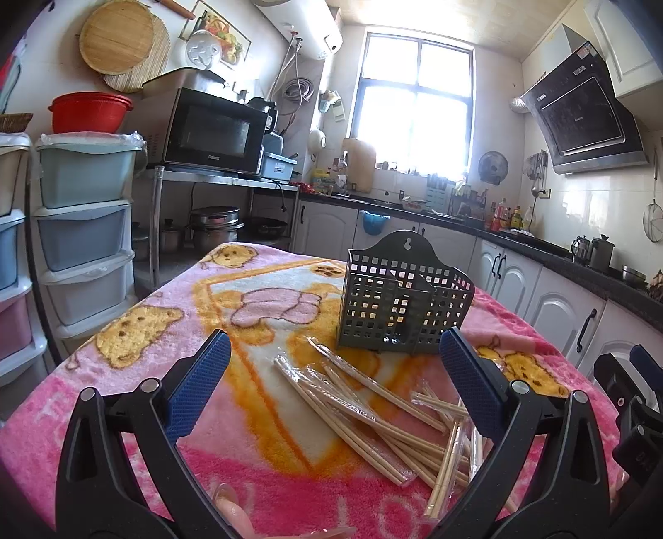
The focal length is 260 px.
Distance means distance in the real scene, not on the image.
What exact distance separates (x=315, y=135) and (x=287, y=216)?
0.749m

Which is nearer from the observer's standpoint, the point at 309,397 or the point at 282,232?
the point at 309,397

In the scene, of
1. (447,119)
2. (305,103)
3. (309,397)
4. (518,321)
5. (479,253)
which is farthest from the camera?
(447,119)

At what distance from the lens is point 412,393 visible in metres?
0.256

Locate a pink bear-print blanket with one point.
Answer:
[257, 489]

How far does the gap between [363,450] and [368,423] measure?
0.030 m

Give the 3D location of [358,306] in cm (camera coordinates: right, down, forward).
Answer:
(3.5, 5.2, 31.5)

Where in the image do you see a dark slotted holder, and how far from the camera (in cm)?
(402, 307), 32.4 cm

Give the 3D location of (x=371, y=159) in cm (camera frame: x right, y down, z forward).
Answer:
(35.7, -90.9, 207.5)

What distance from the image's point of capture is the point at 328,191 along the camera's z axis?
6.008 feet

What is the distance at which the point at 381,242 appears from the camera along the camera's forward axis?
1.201ft

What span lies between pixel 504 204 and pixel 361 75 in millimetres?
1790

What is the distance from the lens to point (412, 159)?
2.074 m

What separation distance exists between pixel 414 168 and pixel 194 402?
2.289m

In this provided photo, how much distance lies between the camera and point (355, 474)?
0.492ft

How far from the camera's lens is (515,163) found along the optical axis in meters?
1.724

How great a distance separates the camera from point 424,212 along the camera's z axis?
6.411 ft

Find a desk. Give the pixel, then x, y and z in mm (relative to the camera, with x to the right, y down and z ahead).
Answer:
(137, 332), at (-255, 89, 258)

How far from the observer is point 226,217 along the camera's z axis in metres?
1.010

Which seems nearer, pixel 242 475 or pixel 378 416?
pixel 242 475
